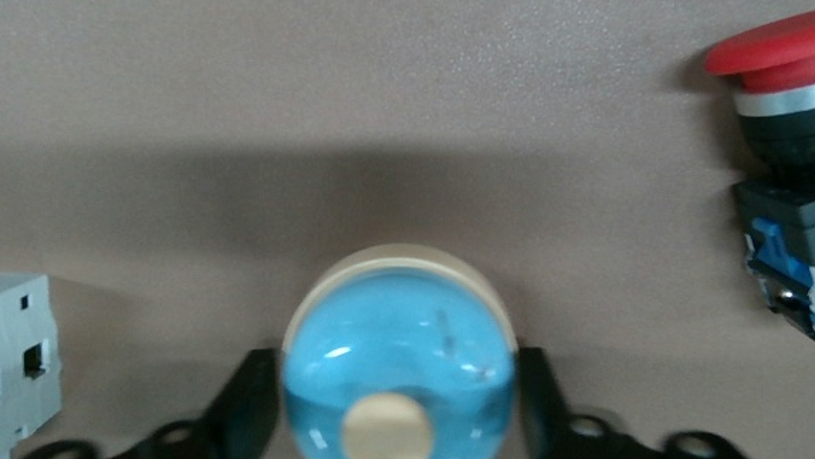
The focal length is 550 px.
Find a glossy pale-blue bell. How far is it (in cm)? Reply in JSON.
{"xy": [399, 388], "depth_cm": 11.9}
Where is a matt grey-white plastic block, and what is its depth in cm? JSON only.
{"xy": [12, 360], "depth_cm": 14.3}
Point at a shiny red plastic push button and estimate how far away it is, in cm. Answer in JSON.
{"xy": [811, 168], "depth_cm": 12.6}
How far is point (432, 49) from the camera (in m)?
0.15
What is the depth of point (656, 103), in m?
0.15
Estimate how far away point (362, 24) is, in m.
0.15
